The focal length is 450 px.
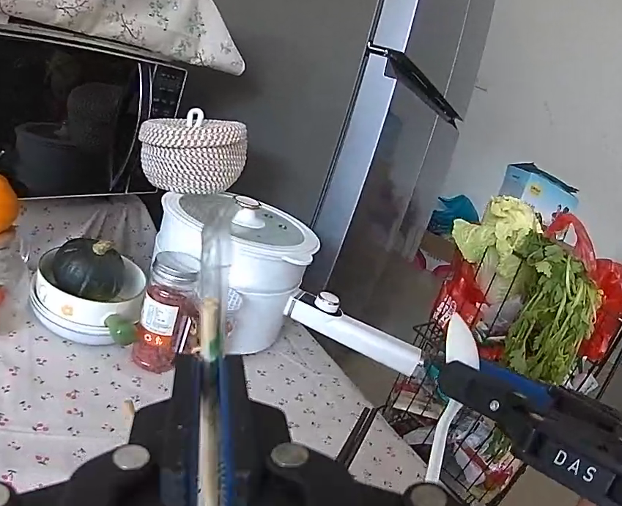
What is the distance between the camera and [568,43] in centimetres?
245.1

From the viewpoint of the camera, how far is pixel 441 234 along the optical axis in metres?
2.857

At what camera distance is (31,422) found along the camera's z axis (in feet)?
1.195

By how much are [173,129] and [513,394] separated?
1.786 feet

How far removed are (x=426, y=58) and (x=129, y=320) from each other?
760mm

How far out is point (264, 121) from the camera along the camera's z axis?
88.3 cm

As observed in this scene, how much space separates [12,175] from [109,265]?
20.6 centimetres

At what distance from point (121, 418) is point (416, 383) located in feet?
1.843

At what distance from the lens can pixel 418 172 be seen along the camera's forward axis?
3.840ft

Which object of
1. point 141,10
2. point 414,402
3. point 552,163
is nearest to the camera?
point 141,10

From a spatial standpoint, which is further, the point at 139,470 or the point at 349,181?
the point at 349,181

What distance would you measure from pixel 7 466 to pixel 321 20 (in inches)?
34.00

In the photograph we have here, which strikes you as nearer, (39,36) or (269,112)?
(39,36)

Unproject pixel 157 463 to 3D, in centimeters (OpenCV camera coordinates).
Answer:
(-2.7, 4.0, 7.4)

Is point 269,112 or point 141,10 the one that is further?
point 269,112

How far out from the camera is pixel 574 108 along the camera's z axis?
2.509 meters

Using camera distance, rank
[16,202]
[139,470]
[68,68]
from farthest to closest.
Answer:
[68,68] → [16,202] → [139,470]

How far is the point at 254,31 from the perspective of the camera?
33.94 inches

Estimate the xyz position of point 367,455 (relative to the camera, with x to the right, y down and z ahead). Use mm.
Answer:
(81, 252, 528)

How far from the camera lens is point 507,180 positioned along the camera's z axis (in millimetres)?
1376

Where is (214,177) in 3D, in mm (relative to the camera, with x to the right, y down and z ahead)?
(-139, -110, 641)

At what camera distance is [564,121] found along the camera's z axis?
8.402 feet

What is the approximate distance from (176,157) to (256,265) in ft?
0.651
